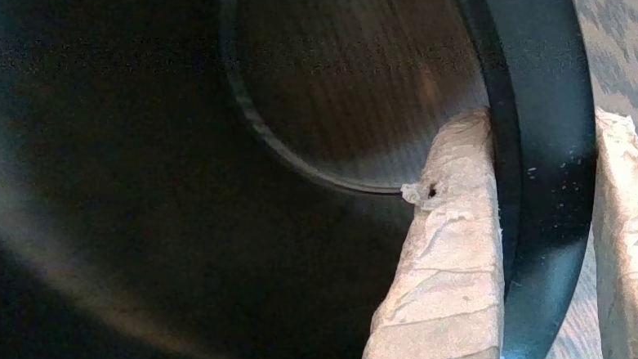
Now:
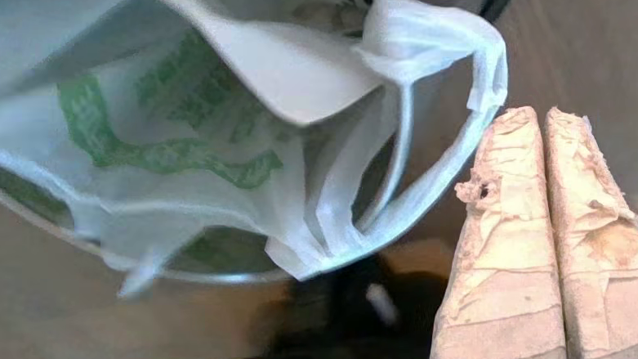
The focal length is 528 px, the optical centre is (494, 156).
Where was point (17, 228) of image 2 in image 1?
out of view
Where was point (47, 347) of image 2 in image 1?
out of view
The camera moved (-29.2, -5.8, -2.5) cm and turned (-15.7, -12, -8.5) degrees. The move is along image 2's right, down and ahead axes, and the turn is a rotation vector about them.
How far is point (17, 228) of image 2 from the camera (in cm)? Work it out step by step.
Match in image 1: out of view, so can't triangulate
Depth by eye ≈ 66.3 cm
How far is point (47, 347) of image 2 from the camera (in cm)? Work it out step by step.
Match in image 1: out of view, so can't triangulate
Depth by eye ≈ 79.2 cm
